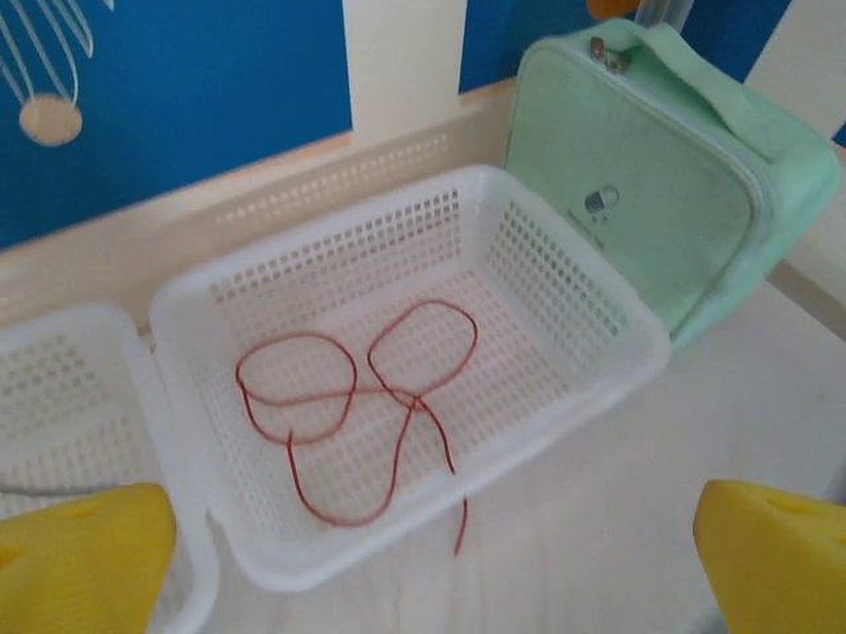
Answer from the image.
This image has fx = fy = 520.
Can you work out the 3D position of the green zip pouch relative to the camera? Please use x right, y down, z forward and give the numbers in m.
0.188, -0.102, 0.372
